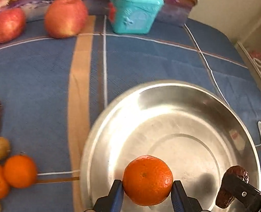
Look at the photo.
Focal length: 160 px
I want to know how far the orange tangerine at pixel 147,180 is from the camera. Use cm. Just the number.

9.7

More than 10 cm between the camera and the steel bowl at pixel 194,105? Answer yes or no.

Yes

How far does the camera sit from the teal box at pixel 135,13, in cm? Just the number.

23.8

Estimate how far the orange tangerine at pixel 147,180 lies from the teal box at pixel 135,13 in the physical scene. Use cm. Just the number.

25.4

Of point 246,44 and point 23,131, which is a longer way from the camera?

point 246,44

